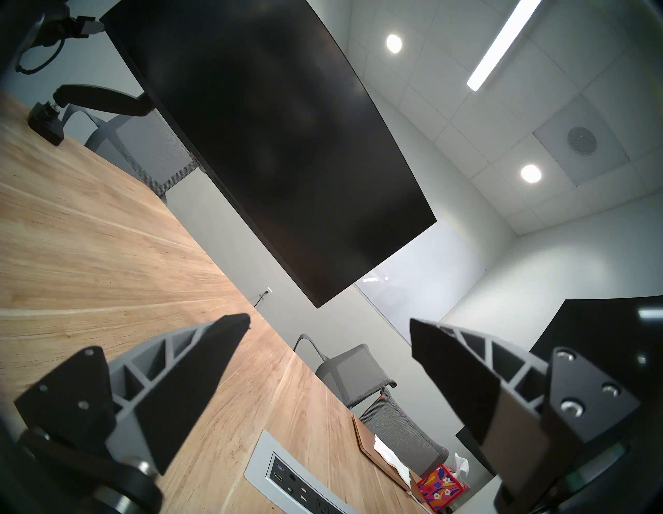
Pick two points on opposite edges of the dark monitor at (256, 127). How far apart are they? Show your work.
Actual span ≈ 28.2 cm
Opposite edges: (202, 166), (348, 63)
Span in the image = sqrt((348 - 202)^2 + (166 - 63)^2) = 179 px
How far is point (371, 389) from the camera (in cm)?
122.5
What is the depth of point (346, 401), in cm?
123.5
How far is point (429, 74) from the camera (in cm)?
218.3
